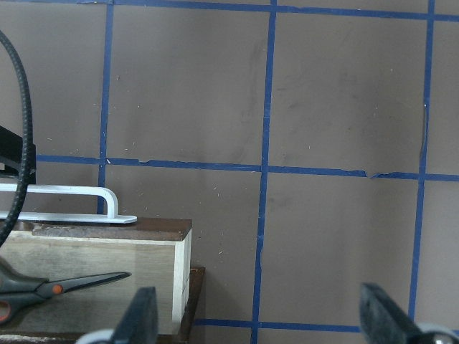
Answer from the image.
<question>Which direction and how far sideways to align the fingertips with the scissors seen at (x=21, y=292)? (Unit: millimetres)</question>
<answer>225mm to the left</answer>
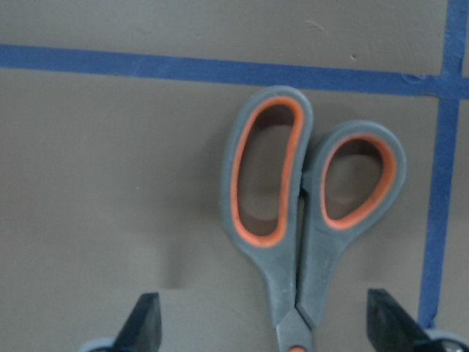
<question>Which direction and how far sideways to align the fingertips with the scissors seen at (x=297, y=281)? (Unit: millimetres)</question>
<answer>16mm to the right</answer>
